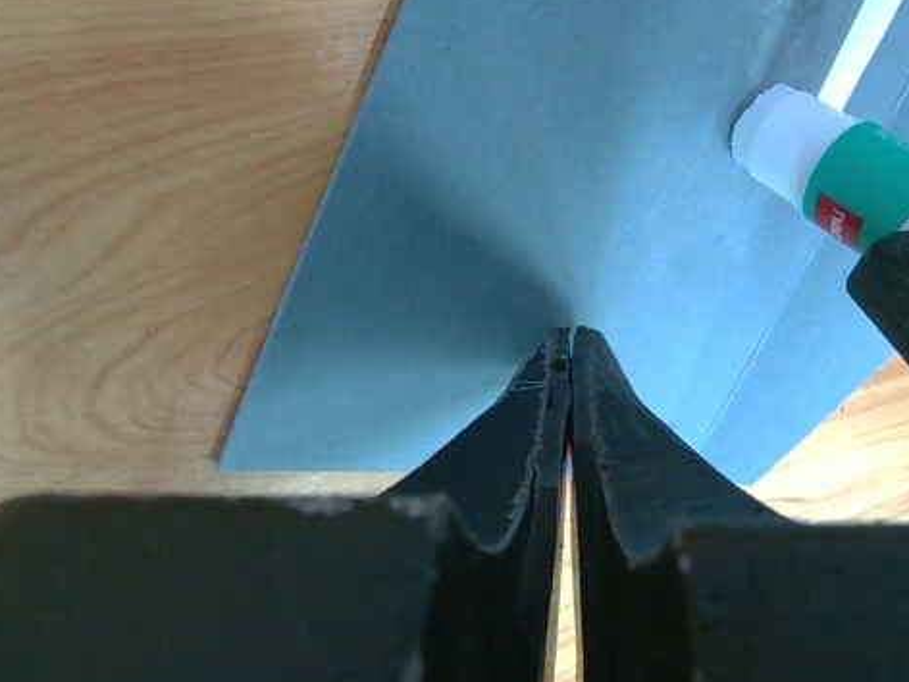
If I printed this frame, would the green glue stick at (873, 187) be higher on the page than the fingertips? Yes.
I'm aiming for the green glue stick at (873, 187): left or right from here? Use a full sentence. Relative to the end effector, the green glue stick at (873, 187) falls on the right.
